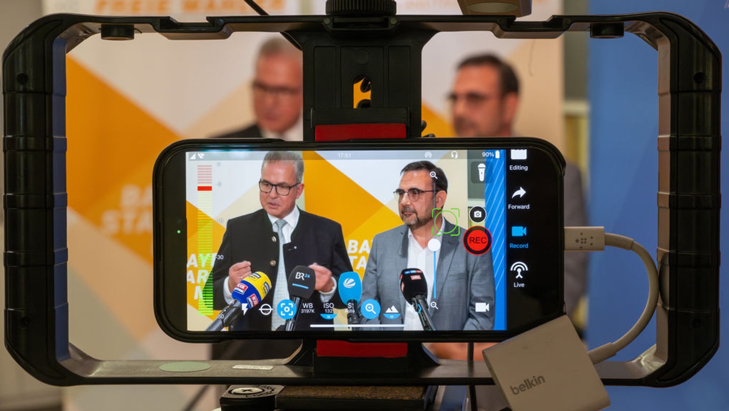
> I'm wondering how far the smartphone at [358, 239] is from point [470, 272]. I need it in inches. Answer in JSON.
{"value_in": 1.8}
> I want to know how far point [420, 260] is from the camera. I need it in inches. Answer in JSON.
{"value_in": 16.8}
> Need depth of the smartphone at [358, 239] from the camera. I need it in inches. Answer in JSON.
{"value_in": 16.9}
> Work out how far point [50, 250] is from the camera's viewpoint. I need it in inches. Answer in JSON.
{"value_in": 17.1}
